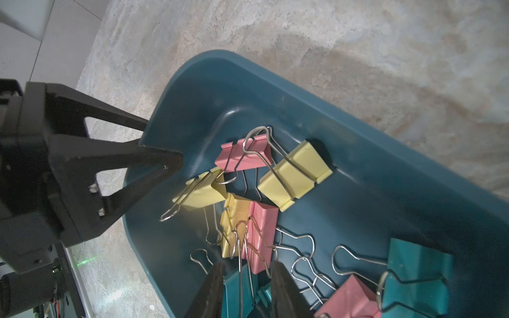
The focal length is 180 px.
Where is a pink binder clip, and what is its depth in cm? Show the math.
Location: (262, 221)
Endpoints: (247, 236), (273, 240)
Apparent span = √((273 − 247)² + (240 − 236)²) = 26 px
Physical span ≈ 2.3 cm
Distance = focal length × physical span ÷ apparent span = 180 × 2.3 ÷ 26 = 15.9 cm
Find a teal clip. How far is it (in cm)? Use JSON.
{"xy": [412, 292], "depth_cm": 10.2}
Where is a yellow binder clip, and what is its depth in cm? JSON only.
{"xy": [301, 170], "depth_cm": 13.5}
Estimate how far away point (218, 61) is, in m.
0.12
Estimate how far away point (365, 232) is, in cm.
13.0
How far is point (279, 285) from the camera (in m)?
0.08
